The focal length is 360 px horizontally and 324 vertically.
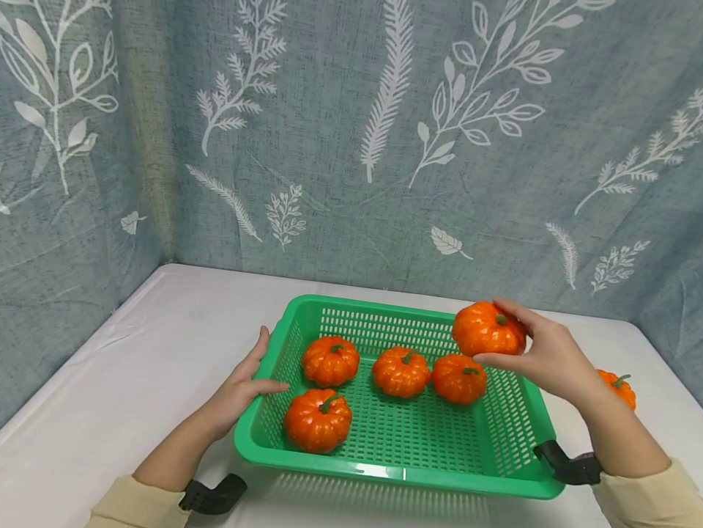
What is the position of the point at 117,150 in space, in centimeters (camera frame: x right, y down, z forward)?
(-30.9, -16.7, 50.0)

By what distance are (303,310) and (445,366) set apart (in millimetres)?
230

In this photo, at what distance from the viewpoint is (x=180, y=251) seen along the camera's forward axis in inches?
28.76

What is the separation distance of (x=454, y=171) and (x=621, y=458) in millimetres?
456

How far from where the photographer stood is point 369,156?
21.97 inches

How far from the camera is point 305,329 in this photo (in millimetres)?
548

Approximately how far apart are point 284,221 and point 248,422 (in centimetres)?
38.4

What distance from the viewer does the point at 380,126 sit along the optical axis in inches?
20.83

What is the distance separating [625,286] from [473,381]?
16.80 inches

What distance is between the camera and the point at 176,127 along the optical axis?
581 millimetres

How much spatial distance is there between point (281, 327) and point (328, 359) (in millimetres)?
83

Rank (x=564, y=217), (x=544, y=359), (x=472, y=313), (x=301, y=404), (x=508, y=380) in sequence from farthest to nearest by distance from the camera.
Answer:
(x=564, y=217) → (x=508, y=380) → (x=301, y=404) → (x=472, y=313) → (x=544, y=359)

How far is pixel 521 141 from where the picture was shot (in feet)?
1.76

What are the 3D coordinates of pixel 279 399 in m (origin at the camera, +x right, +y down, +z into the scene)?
(-0.090, 0.190, 0.465)

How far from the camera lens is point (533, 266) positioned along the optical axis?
67.9 cm

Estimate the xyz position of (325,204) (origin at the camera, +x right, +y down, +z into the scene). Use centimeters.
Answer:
(-4.4, -11.2, 62.4)

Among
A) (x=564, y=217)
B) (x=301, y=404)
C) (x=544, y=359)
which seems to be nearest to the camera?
(x=544, y=359)

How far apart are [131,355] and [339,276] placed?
1.209ft

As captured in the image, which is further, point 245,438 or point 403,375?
point 403,375

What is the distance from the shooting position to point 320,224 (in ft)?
2.14

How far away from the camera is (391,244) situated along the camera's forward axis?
26.70 inches

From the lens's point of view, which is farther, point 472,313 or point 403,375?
point 403,375

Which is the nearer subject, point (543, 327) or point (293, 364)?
point (543, 327)
